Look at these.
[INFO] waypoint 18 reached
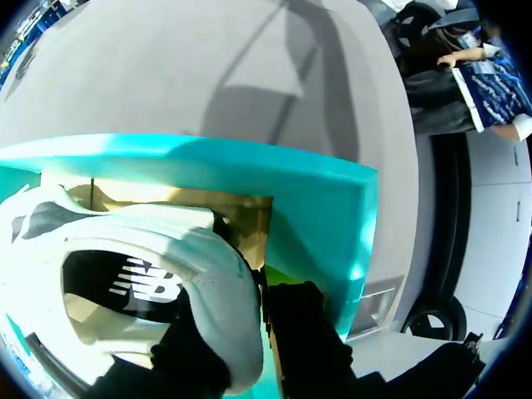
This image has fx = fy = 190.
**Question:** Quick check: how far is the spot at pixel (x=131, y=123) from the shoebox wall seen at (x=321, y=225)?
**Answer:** 22.3 centimeters

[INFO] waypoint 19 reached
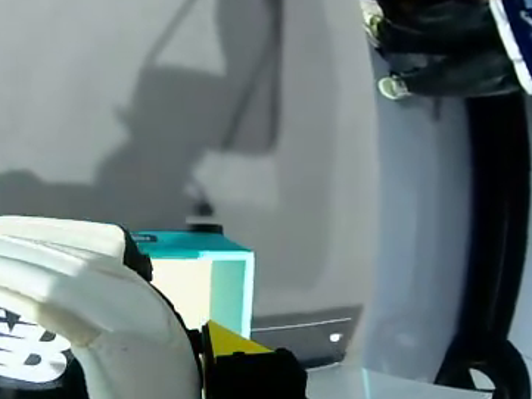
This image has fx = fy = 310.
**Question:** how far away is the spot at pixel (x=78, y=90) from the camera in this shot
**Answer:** 33.1 centimeters

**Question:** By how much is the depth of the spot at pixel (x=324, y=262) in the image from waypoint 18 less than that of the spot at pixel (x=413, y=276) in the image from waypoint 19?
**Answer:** 149.5 centimeters

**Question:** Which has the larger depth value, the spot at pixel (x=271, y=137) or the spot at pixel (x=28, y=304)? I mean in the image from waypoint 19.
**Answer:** the spot at pixel (x=271, y=137)

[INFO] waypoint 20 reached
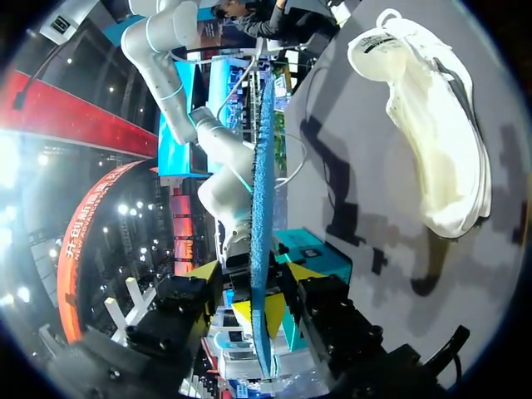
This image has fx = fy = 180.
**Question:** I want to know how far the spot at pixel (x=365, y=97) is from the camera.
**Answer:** 27.3 centimeters

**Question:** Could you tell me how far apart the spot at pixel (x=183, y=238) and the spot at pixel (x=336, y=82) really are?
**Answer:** 685.1 centimeters

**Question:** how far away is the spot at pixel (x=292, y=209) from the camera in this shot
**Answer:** 89.9 centimeters

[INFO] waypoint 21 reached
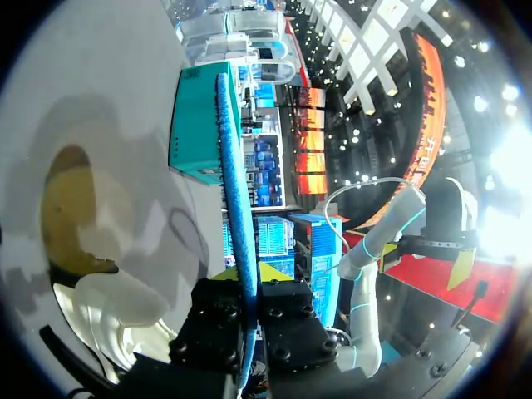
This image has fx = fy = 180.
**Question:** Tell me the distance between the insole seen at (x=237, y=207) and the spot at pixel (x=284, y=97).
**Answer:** 781.8 centimeters

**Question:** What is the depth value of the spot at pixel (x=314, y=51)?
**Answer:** 547.4 centimeters

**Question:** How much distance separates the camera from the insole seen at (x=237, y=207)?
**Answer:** 6.4 centimeters

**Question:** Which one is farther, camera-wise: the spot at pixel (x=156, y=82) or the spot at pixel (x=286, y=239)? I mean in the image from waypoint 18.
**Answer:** the spot at pixel (x=156, y=82)

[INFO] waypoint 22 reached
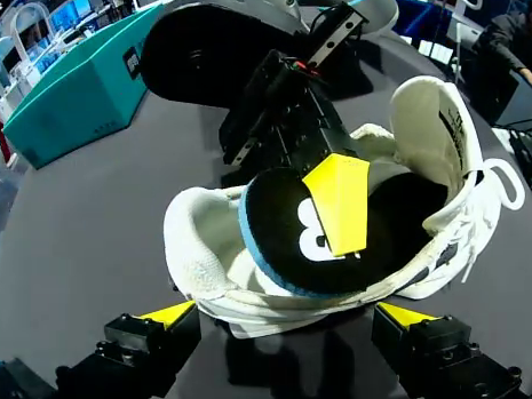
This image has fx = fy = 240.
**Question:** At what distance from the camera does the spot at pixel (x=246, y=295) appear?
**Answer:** 10.3 centimeters

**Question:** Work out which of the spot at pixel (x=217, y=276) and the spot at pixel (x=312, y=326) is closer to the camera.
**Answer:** the spot at pixel (x=217, y=276)

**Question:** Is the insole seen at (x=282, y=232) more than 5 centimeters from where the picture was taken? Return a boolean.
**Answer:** true

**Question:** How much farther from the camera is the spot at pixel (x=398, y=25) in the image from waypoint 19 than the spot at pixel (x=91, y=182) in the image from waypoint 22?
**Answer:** 95.4 centimeters

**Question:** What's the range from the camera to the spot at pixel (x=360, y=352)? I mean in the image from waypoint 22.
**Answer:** 15.0 centimeters

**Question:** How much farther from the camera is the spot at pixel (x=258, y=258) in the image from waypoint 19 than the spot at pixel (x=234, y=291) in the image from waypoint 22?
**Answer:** 32.1 centimeters

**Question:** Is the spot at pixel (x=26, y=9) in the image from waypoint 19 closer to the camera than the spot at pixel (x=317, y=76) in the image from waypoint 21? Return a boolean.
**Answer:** true

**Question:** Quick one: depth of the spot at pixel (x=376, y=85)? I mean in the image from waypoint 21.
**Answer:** 367.4 centimeters

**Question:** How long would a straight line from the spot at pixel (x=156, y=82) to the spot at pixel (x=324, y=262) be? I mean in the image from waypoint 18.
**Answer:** 25.3 centimeters

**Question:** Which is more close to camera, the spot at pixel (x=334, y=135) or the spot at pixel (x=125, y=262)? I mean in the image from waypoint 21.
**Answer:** the spot at pixel (x=125, y=262)

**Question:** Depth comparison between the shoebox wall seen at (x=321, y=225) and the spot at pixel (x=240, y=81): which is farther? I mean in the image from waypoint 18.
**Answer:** the spot at pixel (x=240, y=81)

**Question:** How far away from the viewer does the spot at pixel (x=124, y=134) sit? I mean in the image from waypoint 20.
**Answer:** 323.1 centimeters

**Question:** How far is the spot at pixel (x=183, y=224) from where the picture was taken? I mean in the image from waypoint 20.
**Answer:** 612.2 centimeters

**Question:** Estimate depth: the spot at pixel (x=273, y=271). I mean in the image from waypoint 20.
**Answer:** 19.8 centimeters

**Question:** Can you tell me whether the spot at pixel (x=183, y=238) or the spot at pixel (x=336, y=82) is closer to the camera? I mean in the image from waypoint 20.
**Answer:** the spot at pixel (x=336, y=82)

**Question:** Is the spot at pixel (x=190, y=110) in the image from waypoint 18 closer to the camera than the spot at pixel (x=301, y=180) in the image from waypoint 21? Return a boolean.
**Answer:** true

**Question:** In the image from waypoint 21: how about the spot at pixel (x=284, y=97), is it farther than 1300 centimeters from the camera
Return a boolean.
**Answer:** false

